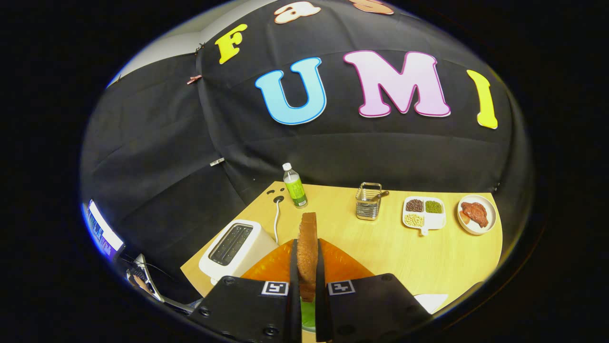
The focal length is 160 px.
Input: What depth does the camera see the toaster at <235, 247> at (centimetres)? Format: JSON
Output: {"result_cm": 28.9}
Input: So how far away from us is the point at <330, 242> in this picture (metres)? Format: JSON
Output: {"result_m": 0.432}
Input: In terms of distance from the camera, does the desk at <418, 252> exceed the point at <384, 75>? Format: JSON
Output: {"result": false}
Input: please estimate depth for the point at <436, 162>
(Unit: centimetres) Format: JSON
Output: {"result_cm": 44.9}
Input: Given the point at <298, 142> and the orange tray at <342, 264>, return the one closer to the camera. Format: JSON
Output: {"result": "orange tray at <342, 264>"}
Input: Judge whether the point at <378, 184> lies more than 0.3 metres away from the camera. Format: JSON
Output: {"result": true}
